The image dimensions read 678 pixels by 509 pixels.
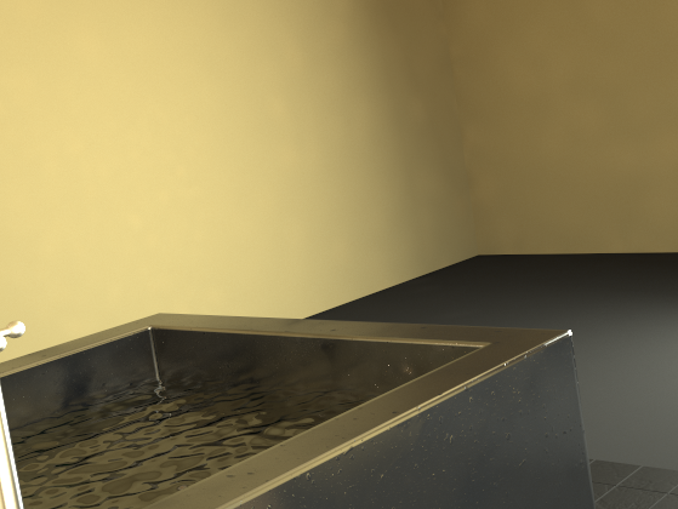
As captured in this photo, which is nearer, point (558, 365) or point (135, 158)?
point (558, 365)

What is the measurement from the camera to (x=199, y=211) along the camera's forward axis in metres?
5.40

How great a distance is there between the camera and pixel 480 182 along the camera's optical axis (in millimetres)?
6893

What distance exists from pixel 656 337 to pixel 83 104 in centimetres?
273

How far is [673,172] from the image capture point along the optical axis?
5946mm

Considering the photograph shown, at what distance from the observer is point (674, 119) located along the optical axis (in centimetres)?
587

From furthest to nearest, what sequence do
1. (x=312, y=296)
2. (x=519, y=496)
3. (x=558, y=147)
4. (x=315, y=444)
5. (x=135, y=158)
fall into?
(x=558, y=147) > (x=312, y=296) > (x=135, y=158) > (x=519, y=496) > (x=315, y=444)

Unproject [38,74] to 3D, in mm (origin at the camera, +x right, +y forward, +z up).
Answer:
(-1321, 4773, 795)

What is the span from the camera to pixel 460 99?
6.86 metres

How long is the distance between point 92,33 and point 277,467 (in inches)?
159

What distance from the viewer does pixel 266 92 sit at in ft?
18.8

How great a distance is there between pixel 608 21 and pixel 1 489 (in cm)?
554

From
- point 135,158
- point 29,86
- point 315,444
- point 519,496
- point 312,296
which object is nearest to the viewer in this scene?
point 315,444

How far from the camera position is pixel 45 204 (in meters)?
4.80

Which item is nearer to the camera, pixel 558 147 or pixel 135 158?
pixel 135 158

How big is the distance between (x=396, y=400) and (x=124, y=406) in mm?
835

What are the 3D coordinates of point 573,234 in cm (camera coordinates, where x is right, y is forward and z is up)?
(143, 650, 12)

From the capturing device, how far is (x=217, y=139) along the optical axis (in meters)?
5.49

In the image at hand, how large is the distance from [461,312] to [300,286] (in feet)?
3.13

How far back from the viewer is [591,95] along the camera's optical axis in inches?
244

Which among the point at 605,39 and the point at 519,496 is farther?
the point at 605,39

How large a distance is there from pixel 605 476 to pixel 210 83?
3.18m

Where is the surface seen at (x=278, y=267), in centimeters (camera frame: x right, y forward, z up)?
(-32, 578, -7)
